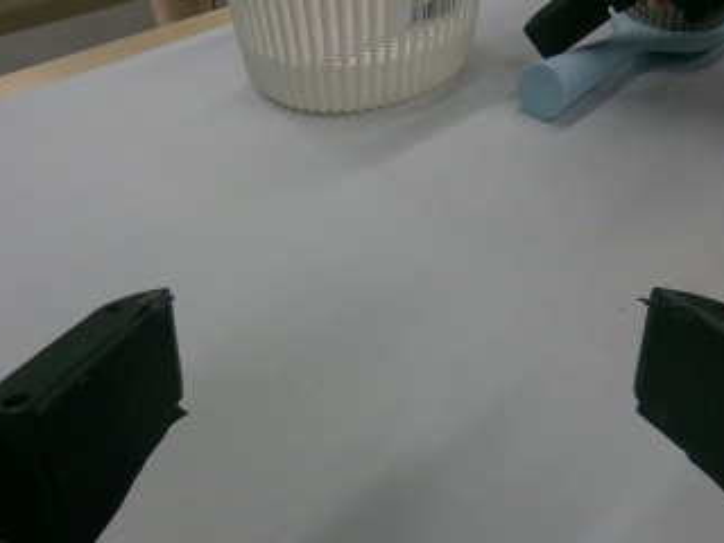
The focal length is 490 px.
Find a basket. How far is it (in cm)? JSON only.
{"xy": [340, 55], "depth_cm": 26.0}
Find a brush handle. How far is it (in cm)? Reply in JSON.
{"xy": [559, 78], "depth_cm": 26.4}
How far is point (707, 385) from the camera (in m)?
0.075
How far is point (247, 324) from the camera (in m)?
0.191
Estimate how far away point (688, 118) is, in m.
0.282
